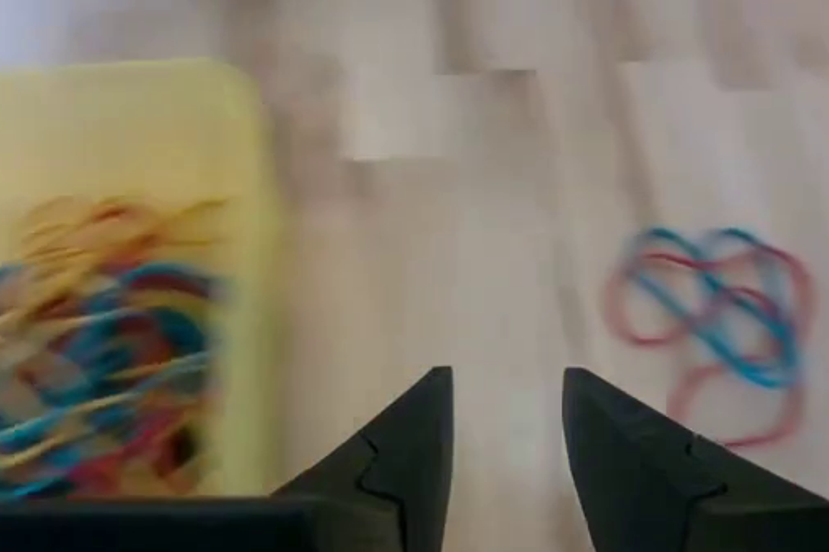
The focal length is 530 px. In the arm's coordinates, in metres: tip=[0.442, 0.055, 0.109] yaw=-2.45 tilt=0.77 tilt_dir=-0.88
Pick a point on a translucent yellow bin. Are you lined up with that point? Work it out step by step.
Translucent yellow bin: at (144, 129)
Where the gripper would land if lowered straight down: (491, 451)
Error right in the image ≈ -0.122 m
Error up in the image ≈ 0.101 m
Image right, in the arm's axes = (cos(yaw), sin(yaw)) = (cos(-2.45), sin(-2.45)) = (-0.770, -0.638)
Image up, in the arm's axes = (-sin(yaw), cos(yaw)) = (0.638, -0.770)
Move = error right × image right + error up × image up = -0.122 × (-0.770, -0.638) + 0.101 × (0.638, -0.770) = (0.158, 0.000) m
Target = tip + move = (0.442, 0.055) + (0.158, 0.000) = (0.600, 0.055) m
Distance to move = √(0.158² + 0.000²) = 0.158 m
Lined up (within 0.02 m)? 0.158 ≥ 0.02, so no
